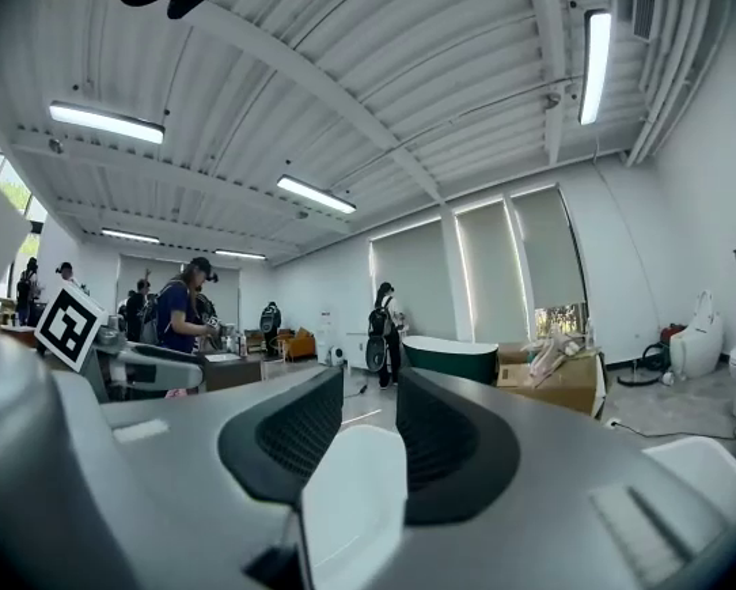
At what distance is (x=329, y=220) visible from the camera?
364.5cm

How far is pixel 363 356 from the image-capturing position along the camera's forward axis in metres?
3.447

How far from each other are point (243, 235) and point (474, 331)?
4935mm

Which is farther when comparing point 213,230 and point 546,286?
point 213,230

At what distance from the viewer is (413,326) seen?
11.736 feet

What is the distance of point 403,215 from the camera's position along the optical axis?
3594 mm

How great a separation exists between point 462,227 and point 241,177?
3.409 metres

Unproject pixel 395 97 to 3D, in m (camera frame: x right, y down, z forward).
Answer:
(0.272, -1.771, 1.339)

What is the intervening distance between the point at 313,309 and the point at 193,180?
375.8 centimetres

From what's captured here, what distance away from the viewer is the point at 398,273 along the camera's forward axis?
3754 mm

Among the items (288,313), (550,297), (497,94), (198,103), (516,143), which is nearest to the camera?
(198,103)

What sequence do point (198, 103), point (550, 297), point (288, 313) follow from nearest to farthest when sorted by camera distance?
1. point (198, 103)
2. point (550, 297)
3. point (288, 313)

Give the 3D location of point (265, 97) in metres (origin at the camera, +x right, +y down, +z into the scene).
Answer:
(-0.896, -1.680, 1.158)

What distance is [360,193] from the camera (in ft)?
9.738

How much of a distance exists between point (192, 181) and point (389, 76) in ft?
8.544

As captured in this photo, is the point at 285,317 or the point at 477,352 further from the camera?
the point at 285,317

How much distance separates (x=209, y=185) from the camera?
2.045 m

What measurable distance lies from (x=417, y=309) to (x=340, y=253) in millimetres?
2166

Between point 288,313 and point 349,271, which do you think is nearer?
point 349,271

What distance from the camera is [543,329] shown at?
239.7cm

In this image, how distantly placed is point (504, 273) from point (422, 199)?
1733mm

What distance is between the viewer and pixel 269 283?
5288 mm

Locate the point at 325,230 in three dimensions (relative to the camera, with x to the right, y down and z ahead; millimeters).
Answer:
(-944, -1406, 4269)
